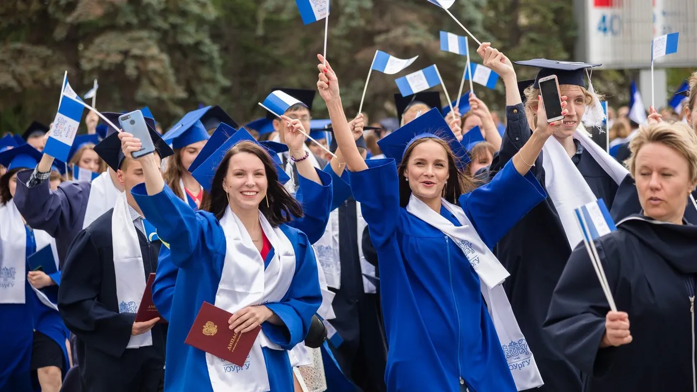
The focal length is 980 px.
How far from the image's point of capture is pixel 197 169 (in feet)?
18.5

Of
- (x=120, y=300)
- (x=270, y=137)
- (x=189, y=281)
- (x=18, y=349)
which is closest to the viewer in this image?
(x=189, y=281)

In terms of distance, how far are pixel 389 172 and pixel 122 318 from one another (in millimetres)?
2224

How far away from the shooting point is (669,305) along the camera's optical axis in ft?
12.8

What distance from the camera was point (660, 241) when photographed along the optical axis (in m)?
3.98

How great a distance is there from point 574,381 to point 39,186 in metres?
4.60

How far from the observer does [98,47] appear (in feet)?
60.7

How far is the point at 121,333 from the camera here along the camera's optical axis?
6434 mm

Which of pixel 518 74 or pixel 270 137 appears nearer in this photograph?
pixel 270 137

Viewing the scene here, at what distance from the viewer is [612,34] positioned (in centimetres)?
1988

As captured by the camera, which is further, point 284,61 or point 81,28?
point 284,61

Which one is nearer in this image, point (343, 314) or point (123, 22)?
point (343, 314)

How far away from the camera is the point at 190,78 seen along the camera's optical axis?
68.6ft

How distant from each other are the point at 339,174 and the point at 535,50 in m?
21.1

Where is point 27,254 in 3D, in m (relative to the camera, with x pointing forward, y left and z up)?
(9.08, 2.96, -0.54)

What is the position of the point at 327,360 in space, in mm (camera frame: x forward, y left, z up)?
(7918, 169, -1320)

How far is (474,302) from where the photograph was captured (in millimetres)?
5492

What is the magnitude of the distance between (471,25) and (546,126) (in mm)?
17431

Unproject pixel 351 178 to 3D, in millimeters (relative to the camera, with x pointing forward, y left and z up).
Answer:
(5379, -16, 97)

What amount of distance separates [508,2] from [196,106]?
35.7ft

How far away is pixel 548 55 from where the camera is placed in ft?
87.7

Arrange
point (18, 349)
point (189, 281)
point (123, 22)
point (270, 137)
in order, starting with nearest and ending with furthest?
1. point (189, 281)
2. point (18, 349)
3. point (270, 137)
4. point (123, 22)

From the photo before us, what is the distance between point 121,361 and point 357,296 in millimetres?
2969
